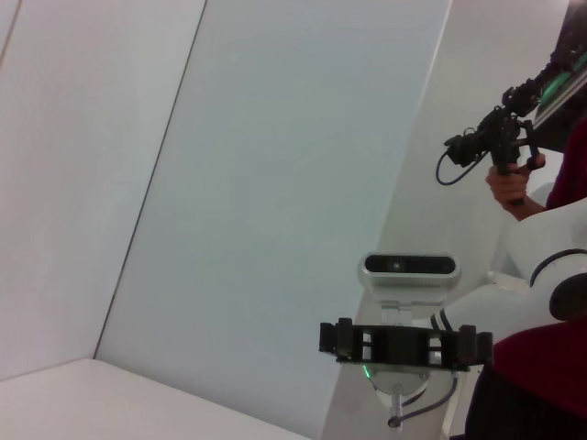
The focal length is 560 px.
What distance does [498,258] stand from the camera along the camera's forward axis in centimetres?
203.2

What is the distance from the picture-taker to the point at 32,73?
63.9 centimetres

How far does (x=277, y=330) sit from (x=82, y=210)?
359mm

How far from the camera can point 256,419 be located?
0.877 metres

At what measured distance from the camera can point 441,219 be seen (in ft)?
6.516

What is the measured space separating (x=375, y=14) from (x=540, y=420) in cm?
82.4

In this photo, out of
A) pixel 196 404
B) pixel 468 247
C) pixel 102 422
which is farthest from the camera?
pixel 468 247

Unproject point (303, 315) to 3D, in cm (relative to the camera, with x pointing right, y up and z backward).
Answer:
(2.6, -15.3, -91.9)

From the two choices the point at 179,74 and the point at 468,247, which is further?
the point at 468,247

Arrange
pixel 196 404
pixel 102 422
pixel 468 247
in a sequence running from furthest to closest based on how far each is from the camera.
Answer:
1. pixel 468 247
2. pixel 196 404
3. pixel 102 422

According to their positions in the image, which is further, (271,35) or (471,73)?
(471,73)

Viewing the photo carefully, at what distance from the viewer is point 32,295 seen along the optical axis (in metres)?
0.741

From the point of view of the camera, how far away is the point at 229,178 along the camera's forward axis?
95.3cm

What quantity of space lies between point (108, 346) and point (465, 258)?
1.388 meters

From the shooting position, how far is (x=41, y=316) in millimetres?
773

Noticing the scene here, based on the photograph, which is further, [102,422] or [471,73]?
[471,73]

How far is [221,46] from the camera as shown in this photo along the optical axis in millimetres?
977

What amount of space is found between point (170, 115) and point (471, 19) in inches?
58.76

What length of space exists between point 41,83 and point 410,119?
0.567 metres

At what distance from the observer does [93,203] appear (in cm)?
81.6

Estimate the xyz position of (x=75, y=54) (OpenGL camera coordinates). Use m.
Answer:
(-0.263, 0.210, -0.702)

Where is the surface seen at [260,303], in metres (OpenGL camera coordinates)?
(-0.044, -0.135, -0.927)

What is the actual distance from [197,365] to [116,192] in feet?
1.018
